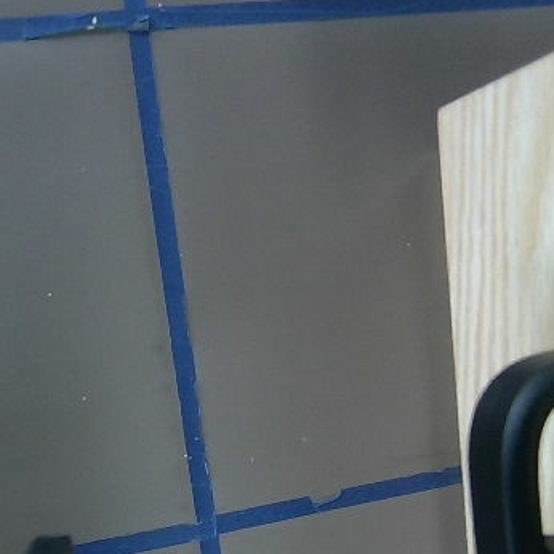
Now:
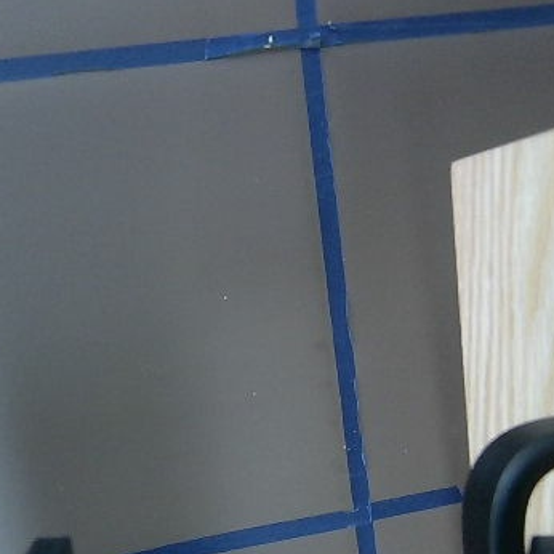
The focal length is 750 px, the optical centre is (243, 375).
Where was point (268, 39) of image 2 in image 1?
[91, 20]
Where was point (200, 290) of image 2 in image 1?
[22, 286]
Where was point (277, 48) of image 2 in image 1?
[102, 30]
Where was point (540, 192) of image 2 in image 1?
moved
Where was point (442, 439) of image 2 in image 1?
[292, 447]
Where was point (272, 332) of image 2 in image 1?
[103, 332]
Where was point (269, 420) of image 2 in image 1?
[102, 427]
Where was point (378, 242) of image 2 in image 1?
[218, 238]
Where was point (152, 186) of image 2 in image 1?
out of view
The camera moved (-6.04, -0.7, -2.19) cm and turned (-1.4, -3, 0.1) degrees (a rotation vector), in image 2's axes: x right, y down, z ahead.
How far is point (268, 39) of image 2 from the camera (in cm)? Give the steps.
Same point in image 1: (91, 20)
Lens distortion: small
Corrected for the turn = (91, 20) rotated by (1.4, 3, -0.1) degrees = (129, 1)
Disparity in x = 129 - 268 = -139 px
Pixels from centre = 129 - 243 = -114 px
Depth = (focal length * move right - pixels from centre * move ahead) / disparity = (750 * (-6.04) - (-114) * (-2.19)) / (-139) = (-4530 - 249.66) / (-139) = -4779.66 / (-139) = 34.4 cm
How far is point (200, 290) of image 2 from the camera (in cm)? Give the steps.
Same point in image 1: (22, 286)
Lens distortion: small
Corrected for the turn = (22, 286) rotated by (1.4, 3, -0.1) degrees = (63, 269)
Disparity in x = 63 - 200 = -137 px
Pixels from centre = 63 - 243 = -180 px
Depth = (focal length * move right - pixels from centre * move ahead) / disparity = (750 * (-6.04) - (-180) * (-2.19)) / (-137) = (-4530 - 394.2) / (-137) = -4924.2 / (-137) = 35.9 cm
